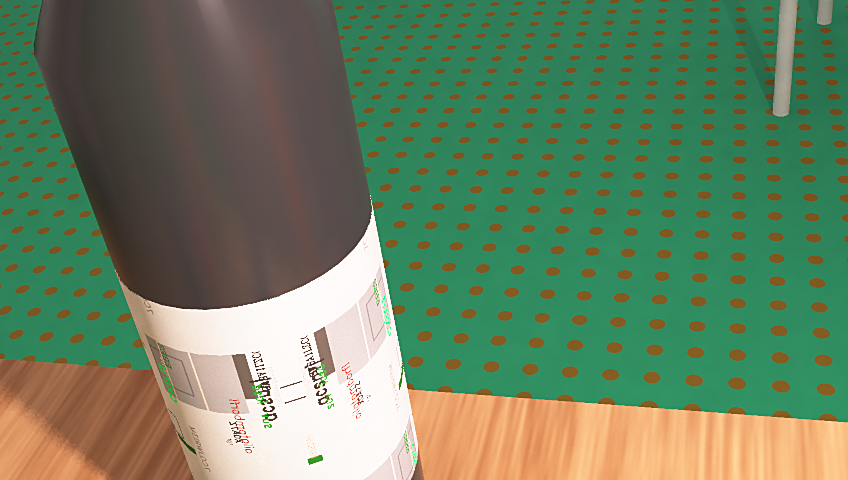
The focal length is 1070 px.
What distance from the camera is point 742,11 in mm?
2260

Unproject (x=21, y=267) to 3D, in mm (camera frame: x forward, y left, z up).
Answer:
(1830, 689, -47)

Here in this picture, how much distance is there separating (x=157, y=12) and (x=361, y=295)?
0.384ft

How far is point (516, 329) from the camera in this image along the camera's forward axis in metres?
1.53

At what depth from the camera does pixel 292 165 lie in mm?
308

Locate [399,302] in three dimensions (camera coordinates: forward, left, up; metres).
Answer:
(1.618, 0.037, -0.095)

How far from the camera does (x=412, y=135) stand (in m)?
2.02

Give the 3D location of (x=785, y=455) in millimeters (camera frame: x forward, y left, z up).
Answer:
(449, -152, -90)

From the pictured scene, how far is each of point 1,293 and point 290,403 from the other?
156.9 cm

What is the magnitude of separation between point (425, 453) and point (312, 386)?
0.14m

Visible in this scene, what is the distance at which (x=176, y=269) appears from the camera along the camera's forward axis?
318 millimetres

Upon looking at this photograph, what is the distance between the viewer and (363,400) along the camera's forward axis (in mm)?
368

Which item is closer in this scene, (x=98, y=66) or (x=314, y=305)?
(x=98, y=66)

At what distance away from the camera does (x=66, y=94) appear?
294mm

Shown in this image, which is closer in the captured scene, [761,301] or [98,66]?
[98,66]

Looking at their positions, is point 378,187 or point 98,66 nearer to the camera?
point 98,66

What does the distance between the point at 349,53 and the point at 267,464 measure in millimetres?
2041

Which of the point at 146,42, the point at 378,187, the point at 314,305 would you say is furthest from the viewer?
the point at 378,187

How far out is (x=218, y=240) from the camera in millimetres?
311

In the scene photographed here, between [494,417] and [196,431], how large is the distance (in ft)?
0.54

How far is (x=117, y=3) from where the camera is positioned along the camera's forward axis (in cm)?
27.8

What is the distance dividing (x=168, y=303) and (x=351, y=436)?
0.08m

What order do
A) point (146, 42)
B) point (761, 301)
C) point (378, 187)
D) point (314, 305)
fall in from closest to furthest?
point (146, 42) < point (314, 305) < point (761, 301) < point (378, 187)
